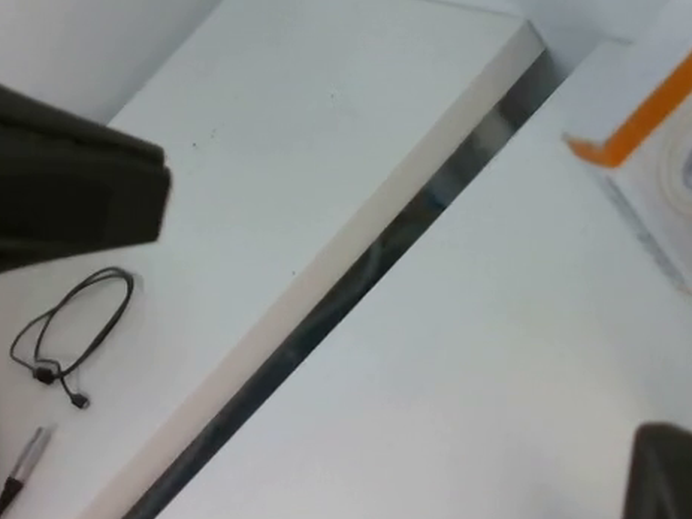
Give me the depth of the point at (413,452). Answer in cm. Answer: 53.6cm.
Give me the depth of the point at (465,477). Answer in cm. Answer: 50.3cm.
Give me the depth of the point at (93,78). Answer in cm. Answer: 125.7cm.
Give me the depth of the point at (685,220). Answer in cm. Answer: 19.5cm.
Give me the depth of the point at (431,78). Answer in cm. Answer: 79.2cm.
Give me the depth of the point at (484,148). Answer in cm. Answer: 78.8cm.
